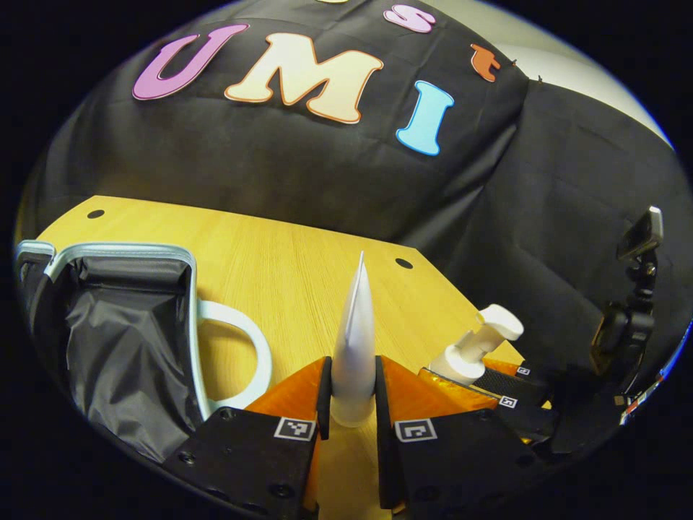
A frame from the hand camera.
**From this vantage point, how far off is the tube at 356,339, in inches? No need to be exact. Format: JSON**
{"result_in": 4}

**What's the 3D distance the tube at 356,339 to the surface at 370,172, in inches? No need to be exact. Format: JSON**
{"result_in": 23}

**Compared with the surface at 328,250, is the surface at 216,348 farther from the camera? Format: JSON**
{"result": false}

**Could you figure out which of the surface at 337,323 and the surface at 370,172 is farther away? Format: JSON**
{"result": "surface at 370,172"}

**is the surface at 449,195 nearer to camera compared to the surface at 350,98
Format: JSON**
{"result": false}

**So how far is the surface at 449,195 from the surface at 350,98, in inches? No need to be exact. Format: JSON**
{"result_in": 18}

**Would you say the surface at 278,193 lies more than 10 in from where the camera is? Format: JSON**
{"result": true}

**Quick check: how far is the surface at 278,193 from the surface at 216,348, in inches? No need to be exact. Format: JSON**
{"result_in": 18}

